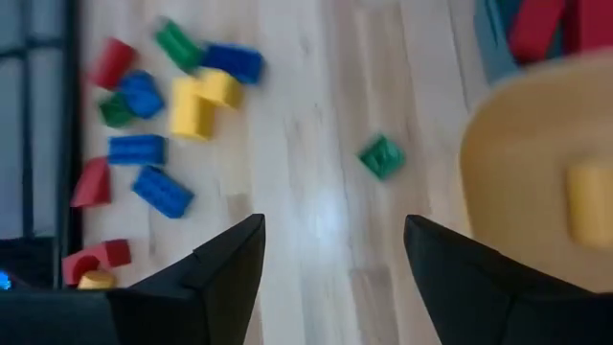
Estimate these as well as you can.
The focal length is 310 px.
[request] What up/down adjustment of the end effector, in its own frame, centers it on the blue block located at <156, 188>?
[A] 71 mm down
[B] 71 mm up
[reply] A
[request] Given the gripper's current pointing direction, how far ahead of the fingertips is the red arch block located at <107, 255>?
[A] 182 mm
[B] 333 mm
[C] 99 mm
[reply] A
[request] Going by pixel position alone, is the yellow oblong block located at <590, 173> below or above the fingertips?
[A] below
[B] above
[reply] B
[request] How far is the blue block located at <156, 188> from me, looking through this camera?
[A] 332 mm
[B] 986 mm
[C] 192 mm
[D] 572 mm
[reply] A
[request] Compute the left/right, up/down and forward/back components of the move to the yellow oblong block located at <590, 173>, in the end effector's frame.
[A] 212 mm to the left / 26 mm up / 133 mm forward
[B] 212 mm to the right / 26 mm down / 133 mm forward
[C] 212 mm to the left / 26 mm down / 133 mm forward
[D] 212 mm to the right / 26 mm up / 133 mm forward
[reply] B
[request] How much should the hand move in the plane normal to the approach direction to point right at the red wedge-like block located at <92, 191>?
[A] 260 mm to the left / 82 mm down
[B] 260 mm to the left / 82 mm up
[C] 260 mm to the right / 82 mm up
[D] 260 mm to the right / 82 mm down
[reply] A
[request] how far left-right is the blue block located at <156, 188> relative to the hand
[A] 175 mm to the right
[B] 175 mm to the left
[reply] B
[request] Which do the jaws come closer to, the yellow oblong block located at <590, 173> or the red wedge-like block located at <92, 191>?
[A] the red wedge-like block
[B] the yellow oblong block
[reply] B
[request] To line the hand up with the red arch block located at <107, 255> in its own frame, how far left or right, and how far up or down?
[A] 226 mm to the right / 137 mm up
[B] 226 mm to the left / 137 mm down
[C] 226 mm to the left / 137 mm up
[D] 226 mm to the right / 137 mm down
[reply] B
